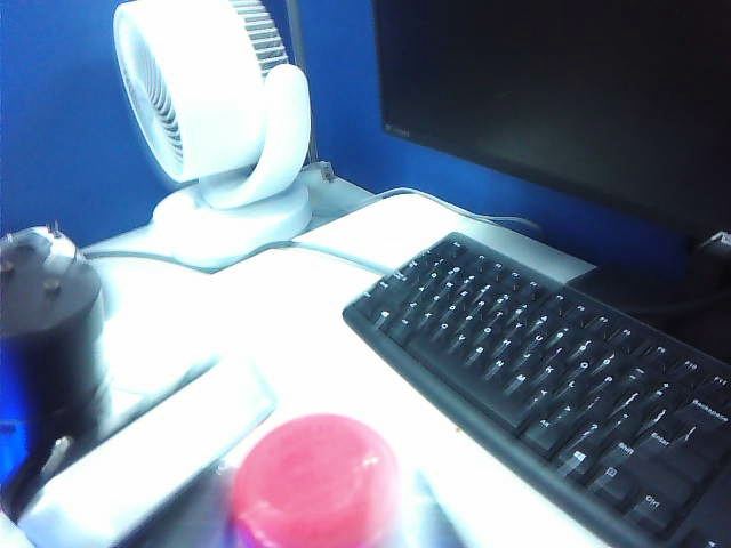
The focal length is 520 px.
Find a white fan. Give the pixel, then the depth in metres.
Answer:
[217,126], 0.558 metres

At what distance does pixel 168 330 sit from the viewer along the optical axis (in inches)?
19.00

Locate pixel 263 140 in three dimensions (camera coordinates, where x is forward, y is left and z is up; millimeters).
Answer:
(602, 126, 152)

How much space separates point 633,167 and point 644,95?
0.144 ft

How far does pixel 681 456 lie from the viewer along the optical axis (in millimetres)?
311

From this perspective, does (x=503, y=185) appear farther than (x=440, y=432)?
Yes

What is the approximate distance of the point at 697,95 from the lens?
0.275 meters

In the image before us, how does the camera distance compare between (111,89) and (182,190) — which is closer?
(111,89)

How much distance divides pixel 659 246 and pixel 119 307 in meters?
0.575

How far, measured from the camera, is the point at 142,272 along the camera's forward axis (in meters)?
0.667

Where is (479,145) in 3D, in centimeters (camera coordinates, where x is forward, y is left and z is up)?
(41.3, -8.5, 10.1)

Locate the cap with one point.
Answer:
(315, 478)

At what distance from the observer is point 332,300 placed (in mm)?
504

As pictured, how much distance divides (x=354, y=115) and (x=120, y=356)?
479 millimetres

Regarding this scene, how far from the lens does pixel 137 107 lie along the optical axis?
0.628 m

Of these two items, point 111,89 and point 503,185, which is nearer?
point 503,185

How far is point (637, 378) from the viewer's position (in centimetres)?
35.7

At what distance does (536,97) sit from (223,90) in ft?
1.103

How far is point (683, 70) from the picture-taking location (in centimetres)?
27.5
